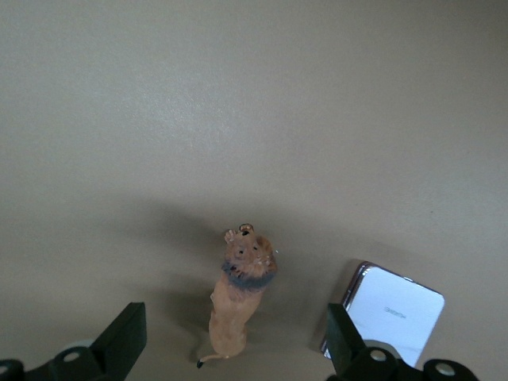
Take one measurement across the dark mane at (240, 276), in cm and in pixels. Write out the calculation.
True span ≈ 2.6 cm
Edge pixels: (226, 273), (267, 283)
Span in pixels = √((267 - 226)² + (283 - 273)²) = 42 px
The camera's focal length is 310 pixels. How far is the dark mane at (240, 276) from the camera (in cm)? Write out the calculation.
Depth = focal length · true span / span in pixels = 310 · 2.6 / 42 = 19.2 cm
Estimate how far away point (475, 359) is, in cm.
27.9
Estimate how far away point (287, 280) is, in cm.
25.1
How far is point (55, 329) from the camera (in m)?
0.234
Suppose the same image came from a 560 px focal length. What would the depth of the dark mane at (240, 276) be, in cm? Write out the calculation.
Depth = focal length · true span / span in pixels = 560 · 2.6 / 42 = 34.7 cm
